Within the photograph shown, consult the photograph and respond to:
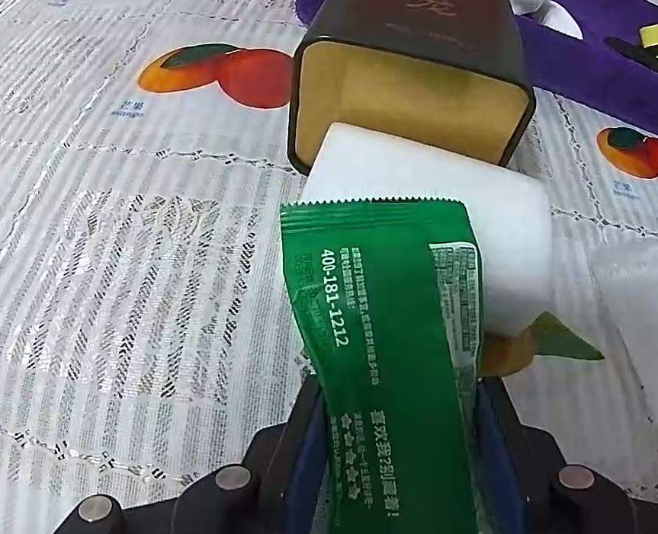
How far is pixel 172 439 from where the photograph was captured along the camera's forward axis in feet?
0.40

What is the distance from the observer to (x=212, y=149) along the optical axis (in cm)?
18.6

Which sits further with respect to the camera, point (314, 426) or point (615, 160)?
point (615, 160)

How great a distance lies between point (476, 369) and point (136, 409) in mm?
96

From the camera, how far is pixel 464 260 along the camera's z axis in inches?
4.81

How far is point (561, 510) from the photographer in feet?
0.21

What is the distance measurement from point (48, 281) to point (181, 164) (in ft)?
0.23

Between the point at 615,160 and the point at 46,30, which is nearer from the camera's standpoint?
the point at 615,160

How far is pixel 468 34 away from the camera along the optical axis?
5.63 inches

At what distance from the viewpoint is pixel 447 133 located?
15.4cm

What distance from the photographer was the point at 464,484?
0.319 feet

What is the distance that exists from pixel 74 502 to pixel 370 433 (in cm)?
8.7

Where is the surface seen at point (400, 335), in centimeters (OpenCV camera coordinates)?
(1.7, 1.7, 11.3)

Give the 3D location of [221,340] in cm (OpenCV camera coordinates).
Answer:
(-3.3, 2.2, 13.9)

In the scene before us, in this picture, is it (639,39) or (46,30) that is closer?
(46,30)

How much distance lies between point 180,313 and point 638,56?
0.37 metres

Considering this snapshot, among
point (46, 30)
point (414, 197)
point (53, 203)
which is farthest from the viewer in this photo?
point (46, 30)

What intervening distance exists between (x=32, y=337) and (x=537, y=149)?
0.23m

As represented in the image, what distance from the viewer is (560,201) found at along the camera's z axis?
0.19 metres

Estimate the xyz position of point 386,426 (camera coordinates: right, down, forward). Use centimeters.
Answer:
(1.3, 3.7, 10.5)

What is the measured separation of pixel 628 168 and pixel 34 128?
0.31 m

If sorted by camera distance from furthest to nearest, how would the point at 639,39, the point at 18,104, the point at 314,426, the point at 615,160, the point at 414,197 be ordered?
the point at 639,39 > the point at 615,160 > the point at 18,104 > the point at 414,197 > the point at 314,426

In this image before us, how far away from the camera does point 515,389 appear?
138mm
